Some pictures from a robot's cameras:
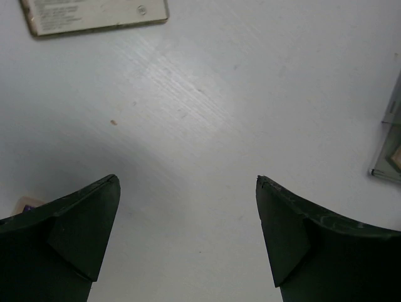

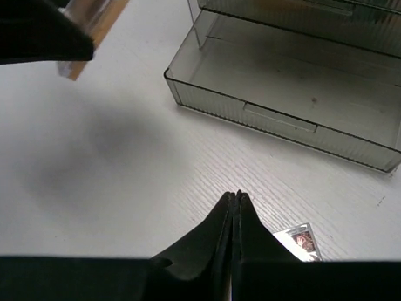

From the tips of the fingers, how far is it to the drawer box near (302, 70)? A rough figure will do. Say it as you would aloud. two hundred seventy-eight millimetres
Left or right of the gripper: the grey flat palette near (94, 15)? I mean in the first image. left
